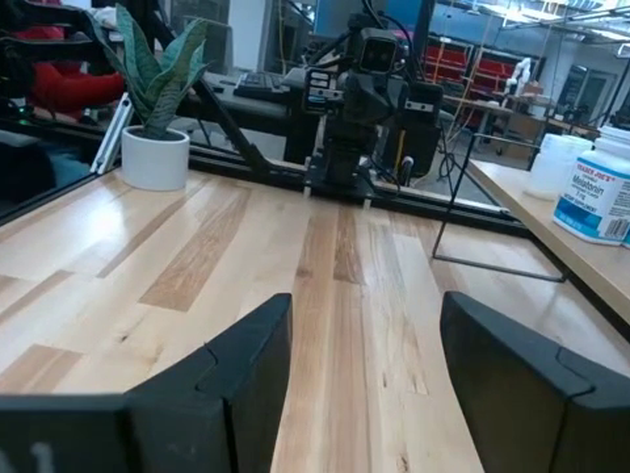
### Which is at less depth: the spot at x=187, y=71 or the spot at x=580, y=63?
Closer: the spot at x=187, y=71

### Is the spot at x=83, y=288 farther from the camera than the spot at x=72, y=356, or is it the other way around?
The spot at x=83, y=288 is the farther one.

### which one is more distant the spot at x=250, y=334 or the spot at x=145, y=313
Looks like the spot at x=145, y=313.

